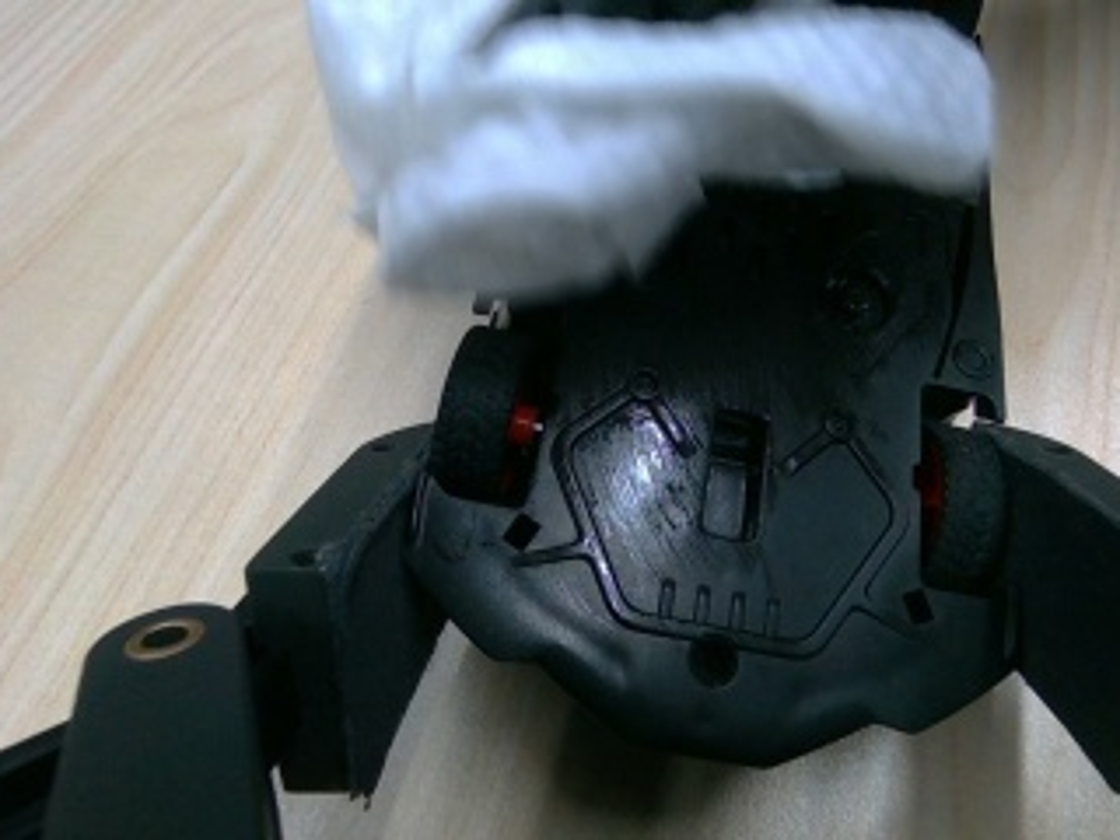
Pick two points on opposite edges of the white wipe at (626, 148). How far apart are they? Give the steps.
Actual size ≈ 6.6 cm
Endpoints: (341, 148), (992, 148)
Size in pixels = 992 − 341 = 651 px
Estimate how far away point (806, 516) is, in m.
0.077
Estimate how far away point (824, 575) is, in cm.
7.5
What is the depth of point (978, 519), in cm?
7.8
